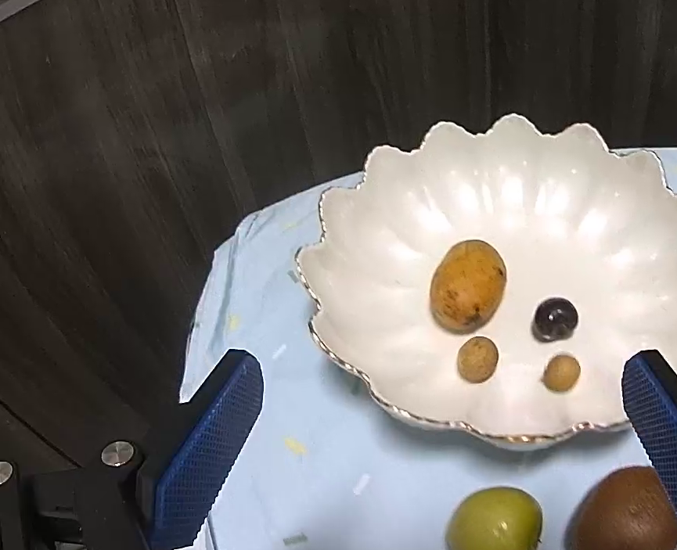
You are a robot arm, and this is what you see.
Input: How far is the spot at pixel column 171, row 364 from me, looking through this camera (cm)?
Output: Looks like 60.1 centimetres.
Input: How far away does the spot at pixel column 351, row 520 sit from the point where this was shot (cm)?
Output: Maybe 24.9 centimetres.
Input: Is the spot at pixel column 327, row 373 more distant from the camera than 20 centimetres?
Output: Yes
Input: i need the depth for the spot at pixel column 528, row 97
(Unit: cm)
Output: It's roughly 63.7 centimetres from the lens.
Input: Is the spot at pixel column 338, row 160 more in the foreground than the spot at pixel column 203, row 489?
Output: No
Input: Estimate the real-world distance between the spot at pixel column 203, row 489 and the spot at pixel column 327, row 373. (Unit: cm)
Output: Just about 23.6 centimetres.
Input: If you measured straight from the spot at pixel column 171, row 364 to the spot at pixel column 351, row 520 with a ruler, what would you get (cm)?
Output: About 41.7 centimetres, straight-line.
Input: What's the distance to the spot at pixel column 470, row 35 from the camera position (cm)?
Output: Maybe 60.9 centimetres.
